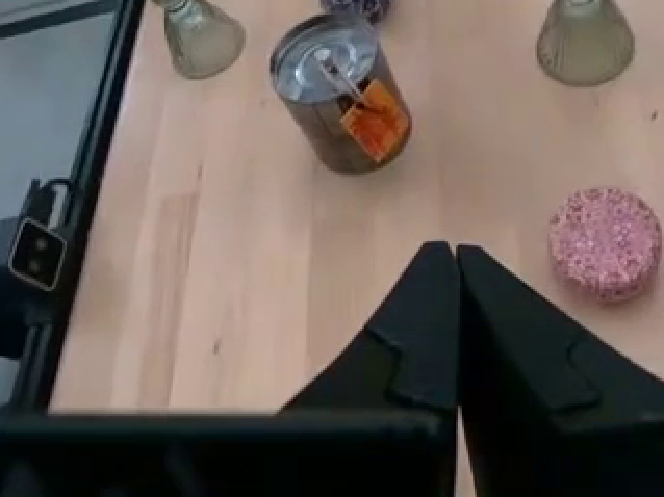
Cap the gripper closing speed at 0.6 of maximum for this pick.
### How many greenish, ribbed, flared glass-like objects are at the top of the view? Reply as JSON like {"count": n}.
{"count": 2}

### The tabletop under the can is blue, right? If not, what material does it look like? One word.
Wood

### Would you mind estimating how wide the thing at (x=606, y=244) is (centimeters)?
Around 5.9 centimeters.

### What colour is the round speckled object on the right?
The round speckled object is pink.

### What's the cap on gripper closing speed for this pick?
The gripper closing speed is capped at 0.6 of maximum.

